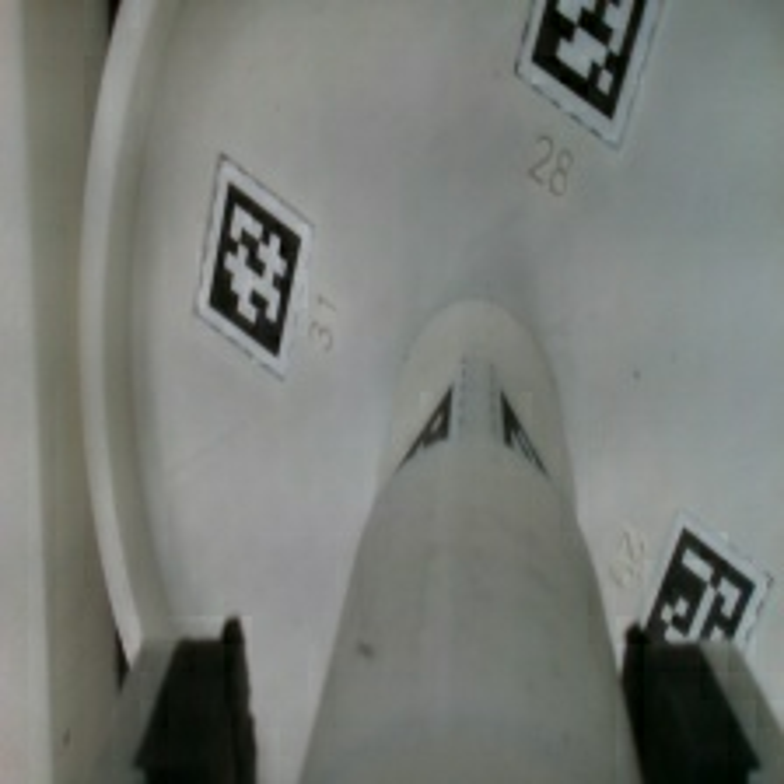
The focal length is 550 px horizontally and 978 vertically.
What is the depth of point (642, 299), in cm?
13.6
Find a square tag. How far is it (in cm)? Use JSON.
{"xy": [253, 274], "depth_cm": 14.8}
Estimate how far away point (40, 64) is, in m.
0.123
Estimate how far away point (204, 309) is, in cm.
15.2
